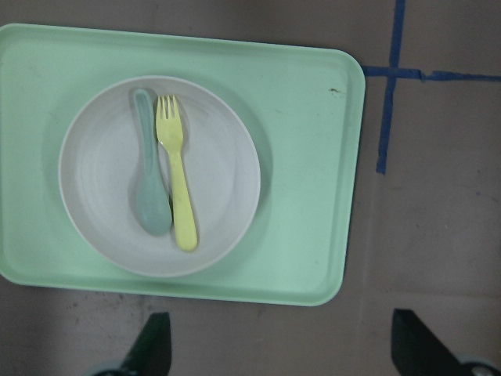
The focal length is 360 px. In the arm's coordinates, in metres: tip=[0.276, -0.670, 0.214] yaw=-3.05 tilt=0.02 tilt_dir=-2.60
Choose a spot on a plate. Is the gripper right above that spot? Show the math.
Plate: pixel (99, 150)
Going straight down, the gripper lands at: (261, 222)
Error right in the picture ≈ -0.164 m
Error up in the picture ≈ 0.080 m
Picture right, in the arm's axes = (cos(yaw), sin(yaw)) = (cos(-3.05), sin(-3.05)) = (-0.996, -0.091)
Picture up, in the arm's axes = (-sin(yaw), cos(yaw)) = (0.091, -0.996)
Move = error right × picture right + error up × picture up = -0.164 × (-0.996, -0.091) + 0.080 × (0.091, -0.996) = (0.171, -0.065) m
New position = tip + move = (0.276, -0.670) + (0.171, -0.065) = (0.447, -0.735) m
Distance to move = √(0.171² + (-0.065)²) = 0.183 m
Lined up (within 0.02 m)? 0.183 ≥ 0.02, so no
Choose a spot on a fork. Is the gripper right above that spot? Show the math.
Fork: pixel (169, 127)
Going straight down, the gripper lands at: (261, 222)
Error right in the picture ≈ -0.089 m
Error up in the picture ≈ 0.102 m
Picture right, in the arm's axes = (cos(yaw), sin(yaw)) = (cos(-3.05), sin(-3.05)) = (-0.996, -0.091)
Picture up, in the arm's axes = (-sin(yaw), cos(yaw)) = (0.091, -0.996)
Move = error right × picture right + error up × picture up = -0.089 × (-0.996, -0.091) + 0.102 × (0.091, -0.996) = (0.098, -0.093) m
New position = tip + move = (0.276, -0.670) + (0.098, -0.093) = (0.374, -0.763) m
Distance to move = √(0.098² + (-0.093)²) = 0.135 m
Lined up (within 0.02 m)? 0.135 ≥ 0.02, so no
